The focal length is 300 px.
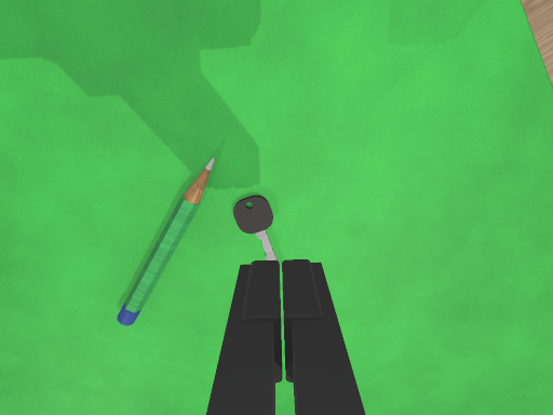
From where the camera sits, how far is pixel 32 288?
183 millimetres

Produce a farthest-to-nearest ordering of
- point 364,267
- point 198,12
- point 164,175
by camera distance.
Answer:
point 364,267 → point 164,175 → point 198,12

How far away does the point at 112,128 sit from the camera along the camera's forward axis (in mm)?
153

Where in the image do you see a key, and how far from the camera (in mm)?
[256,221], 170 mm

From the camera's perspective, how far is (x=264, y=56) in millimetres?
145

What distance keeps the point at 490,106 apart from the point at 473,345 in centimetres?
16.2

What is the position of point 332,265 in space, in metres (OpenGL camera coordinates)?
(0.034, -0.036, -0.185)

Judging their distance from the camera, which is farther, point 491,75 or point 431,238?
point 431,238

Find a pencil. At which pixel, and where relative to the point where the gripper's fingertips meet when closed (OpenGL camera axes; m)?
(164, 249), offset (-0.064, 0.007, -0.054)

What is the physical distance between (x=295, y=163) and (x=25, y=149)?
0.140m

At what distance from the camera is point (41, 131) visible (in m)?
0.152

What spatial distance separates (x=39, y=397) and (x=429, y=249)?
0.935 feet

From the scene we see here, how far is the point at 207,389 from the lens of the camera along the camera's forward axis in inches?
8.52

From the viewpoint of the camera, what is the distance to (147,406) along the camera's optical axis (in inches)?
8.66

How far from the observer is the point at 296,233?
0.582 ft

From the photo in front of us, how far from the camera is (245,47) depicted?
143 millimetres

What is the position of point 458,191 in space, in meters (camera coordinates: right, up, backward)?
(0.104, 0.009, -0.172)

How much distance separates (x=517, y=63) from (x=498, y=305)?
0.149 metres

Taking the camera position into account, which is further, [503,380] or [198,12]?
[503,380]
